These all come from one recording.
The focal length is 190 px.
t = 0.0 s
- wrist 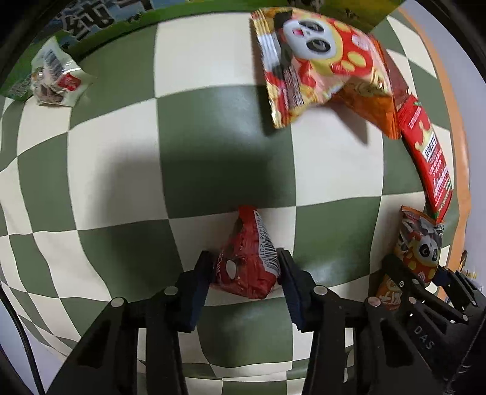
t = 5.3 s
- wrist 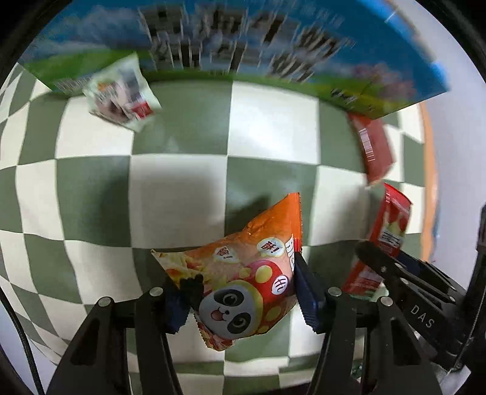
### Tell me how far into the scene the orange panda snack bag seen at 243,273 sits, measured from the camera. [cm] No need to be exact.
It's about 8 cm away.

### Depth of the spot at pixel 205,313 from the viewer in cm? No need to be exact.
Its depth is about 8 cm.

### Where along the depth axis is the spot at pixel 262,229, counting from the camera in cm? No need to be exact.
10 cm or so.

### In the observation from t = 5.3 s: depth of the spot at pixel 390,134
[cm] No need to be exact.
About 17 cm from the camera.

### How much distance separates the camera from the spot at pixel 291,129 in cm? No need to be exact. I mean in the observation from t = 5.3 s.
Somewhere near 14 cm.

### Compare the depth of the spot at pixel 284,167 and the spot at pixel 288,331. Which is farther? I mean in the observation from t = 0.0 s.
I think the spot at pixel 288,331.

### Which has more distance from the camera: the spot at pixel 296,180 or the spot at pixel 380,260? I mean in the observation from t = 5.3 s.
The spot at pixel 296,180.

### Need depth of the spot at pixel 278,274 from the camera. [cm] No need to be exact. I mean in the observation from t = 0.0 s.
10 cm or so.

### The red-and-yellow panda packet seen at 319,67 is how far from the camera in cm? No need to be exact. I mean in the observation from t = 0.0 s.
I'd say 6 cm.

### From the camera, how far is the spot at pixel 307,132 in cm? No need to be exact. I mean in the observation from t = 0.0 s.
9 cm or so.

